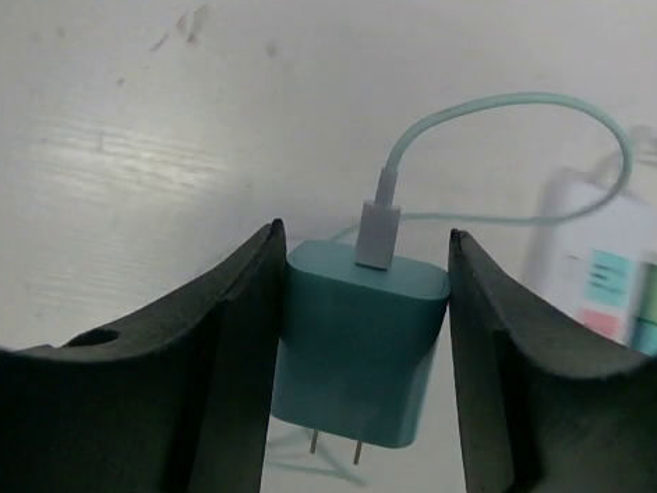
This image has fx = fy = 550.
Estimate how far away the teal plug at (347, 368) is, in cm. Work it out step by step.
Actual span ≈ 4.2 cm
Endpoints: (333, 433), (370, 268)
Apparent span = sqrt((370 - 333)^2 + (433 - 268)^2) = 169 px
Distance = focal length * actual span / apparent span = 550 * 4.2 / 169 = 13.7 cm
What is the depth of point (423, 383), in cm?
13.8
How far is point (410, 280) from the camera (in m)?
0.138
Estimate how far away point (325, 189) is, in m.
0.346
